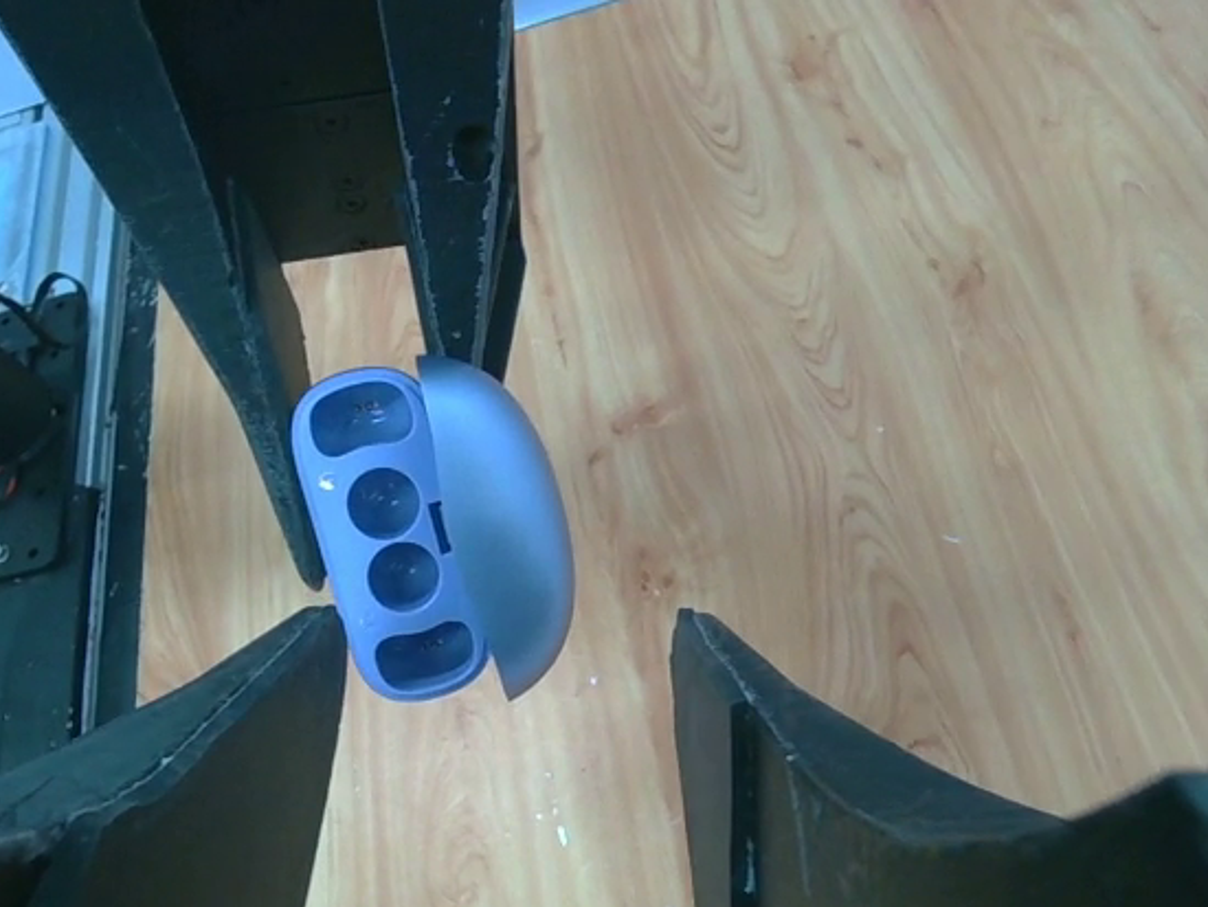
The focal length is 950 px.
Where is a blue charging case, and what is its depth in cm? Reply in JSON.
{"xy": [418, 451], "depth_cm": 16.8}
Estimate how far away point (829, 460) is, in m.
0.46
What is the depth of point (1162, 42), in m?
0.52
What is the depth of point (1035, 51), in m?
0.53
